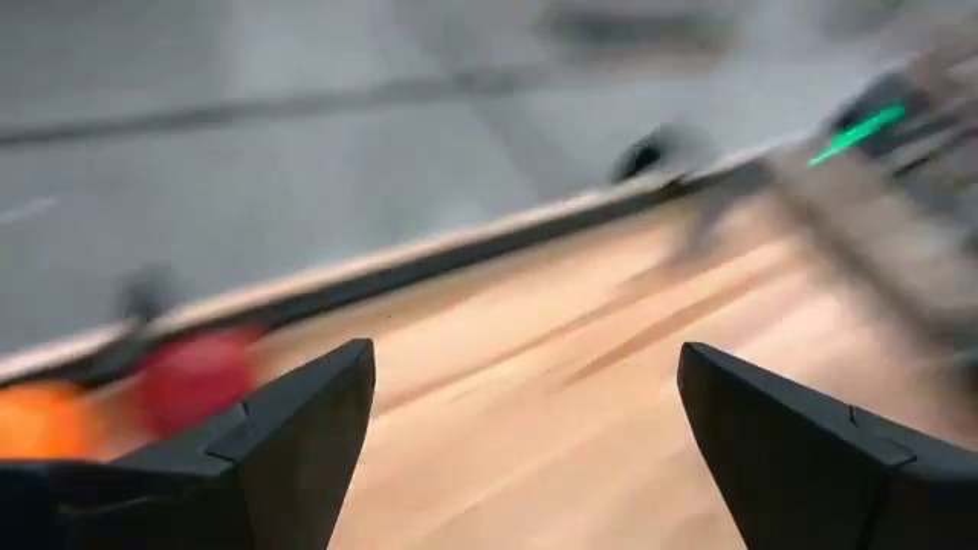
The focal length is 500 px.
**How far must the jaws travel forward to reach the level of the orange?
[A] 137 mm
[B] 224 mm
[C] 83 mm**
A

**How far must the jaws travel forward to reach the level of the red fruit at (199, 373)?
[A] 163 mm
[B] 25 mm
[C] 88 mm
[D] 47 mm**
A

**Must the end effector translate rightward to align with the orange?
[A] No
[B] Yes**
A

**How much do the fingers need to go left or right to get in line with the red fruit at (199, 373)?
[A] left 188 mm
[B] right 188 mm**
A

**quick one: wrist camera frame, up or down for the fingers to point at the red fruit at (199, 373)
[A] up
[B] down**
B

